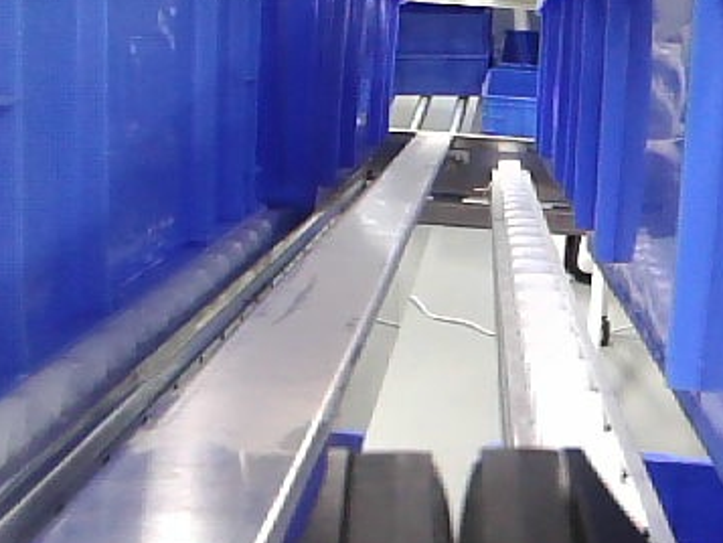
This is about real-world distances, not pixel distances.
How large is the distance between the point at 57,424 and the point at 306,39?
0.395 meters

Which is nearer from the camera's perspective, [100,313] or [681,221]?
[681,221]

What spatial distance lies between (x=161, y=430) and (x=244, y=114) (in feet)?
1.015

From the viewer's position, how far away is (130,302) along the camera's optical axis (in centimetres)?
40.7

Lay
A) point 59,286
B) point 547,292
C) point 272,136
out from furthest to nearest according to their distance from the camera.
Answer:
point 272,136
point 547,292
point 59,286

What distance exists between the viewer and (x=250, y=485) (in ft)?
0.833

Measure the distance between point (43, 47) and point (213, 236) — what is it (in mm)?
227

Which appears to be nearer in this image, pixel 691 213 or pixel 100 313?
pixel 691 213

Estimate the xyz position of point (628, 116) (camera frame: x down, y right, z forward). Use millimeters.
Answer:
(-67, 115, 423)

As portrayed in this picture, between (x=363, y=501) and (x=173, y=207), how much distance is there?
0.376m

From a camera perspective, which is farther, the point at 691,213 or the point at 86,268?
the point at 86,268

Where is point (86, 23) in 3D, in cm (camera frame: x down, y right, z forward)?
(-8.1, -8.9, 33.4)

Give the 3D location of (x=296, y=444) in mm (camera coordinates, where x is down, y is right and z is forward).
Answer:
(47, -17, 279)

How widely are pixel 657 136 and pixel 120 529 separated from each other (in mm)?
241

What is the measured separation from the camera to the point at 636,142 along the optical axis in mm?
410

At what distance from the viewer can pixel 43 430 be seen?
31.7 centimetres

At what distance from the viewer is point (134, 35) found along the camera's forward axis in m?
0.385

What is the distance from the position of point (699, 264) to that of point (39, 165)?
0.647ft

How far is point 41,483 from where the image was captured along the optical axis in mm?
294

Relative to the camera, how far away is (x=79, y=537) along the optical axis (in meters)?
0.237

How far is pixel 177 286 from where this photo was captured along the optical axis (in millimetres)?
451

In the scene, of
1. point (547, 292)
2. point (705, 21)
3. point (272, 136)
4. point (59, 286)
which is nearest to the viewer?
point (705, 21)

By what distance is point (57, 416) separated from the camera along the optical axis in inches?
12.86
